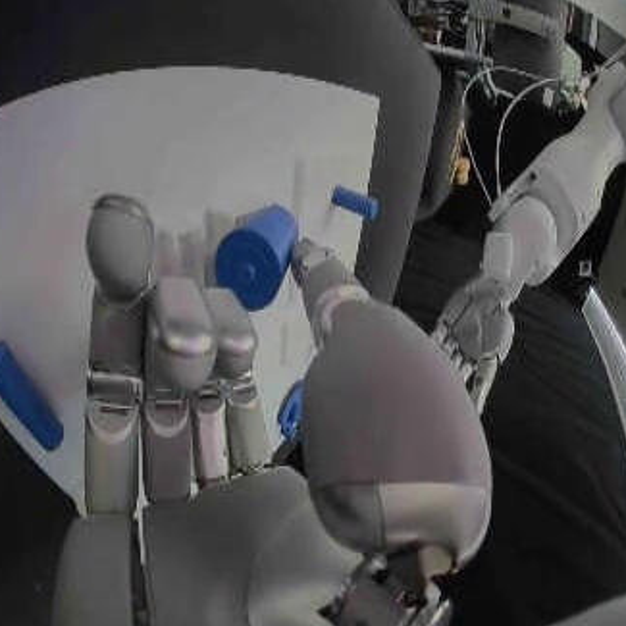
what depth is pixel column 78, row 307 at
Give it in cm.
9 cm

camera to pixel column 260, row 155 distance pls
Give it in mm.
153 mm

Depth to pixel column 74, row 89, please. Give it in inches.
2 in

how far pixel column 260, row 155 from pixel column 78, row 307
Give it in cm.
13 cm

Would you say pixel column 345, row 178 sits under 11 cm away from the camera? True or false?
False

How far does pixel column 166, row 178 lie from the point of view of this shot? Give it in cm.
11 cm

